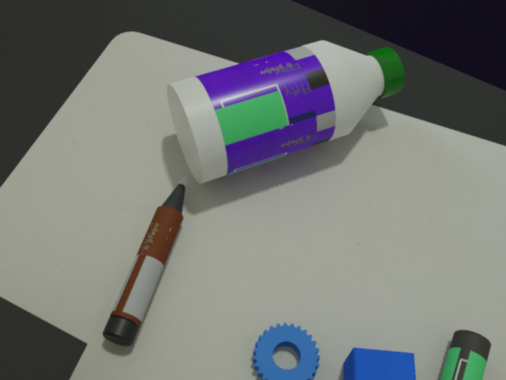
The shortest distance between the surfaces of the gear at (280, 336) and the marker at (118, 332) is 2.3 inches.
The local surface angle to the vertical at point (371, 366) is 90 deg.
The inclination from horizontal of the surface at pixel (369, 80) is 51 deg.
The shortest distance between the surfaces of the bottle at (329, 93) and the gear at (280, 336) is 3.5 inches.
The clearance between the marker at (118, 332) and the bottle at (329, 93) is 0.2 inches.
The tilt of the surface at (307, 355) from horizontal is 0 deg.
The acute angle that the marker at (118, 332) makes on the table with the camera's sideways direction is 74 deg.
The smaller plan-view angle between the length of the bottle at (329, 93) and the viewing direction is 63 deg.
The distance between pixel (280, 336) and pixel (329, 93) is 5.3 inches.
